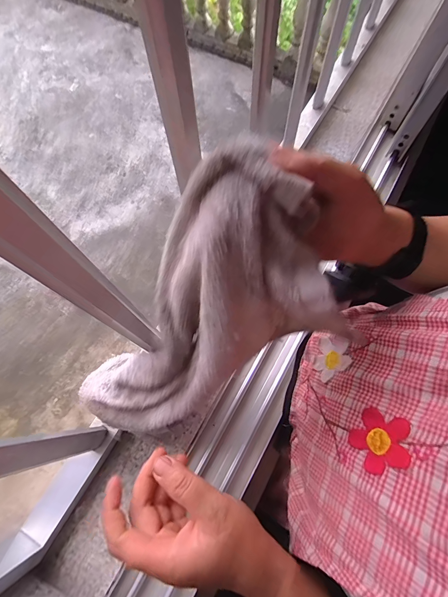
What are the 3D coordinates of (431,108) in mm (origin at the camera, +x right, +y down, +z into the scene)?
(299, -274, 438)

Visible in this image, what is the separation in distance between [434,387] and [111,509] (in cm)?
25.6

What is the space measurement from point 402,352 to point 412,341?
1.1cm

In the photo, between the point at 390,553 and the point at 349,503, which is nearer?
the point at 390,553

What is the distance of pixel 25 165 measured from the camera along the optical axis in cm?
188.2

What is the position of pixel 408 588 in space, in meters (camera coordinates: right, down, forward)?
(0.105, 0.166, 0.176)

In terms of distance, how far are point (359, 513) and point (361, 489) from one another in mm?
15

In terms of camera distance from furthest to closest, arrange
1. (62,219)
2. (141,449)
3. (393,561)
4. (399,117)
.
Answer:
(62,219) > (399,117) > (141,449) > (393,561)

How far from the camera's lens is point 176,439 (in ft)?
1.252

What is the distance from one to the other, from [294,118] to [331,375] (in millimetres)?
373

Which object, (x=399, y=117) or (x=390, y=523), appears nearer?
(x=390, y=523)

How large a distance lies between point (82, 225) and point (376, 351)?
1.898 m

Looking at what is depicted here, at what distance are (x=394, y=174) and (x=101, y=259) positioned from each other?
61.40 inches

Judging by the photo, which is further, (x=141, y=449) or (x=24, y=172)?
(x=24, y=172)

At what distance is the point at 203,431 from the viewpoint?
1.264 feet

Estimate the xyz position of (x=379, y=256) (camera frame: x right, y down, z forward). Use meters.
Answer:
(0.139, -0.038, 0.274)

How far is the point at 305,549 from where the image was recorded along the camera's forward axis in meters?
0.252

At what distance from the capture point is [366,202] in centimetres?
21.0

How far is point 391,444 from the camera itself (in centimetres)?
21.7

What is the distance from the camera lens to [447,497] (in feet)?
0.581

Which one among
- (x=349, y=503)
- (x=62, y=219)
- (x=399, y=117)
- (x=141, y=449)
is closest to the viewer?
(x=349, y=503)

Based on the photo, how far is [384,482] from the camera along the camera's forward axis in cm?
20.6

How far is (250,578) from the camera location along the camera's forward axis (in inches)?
9.21
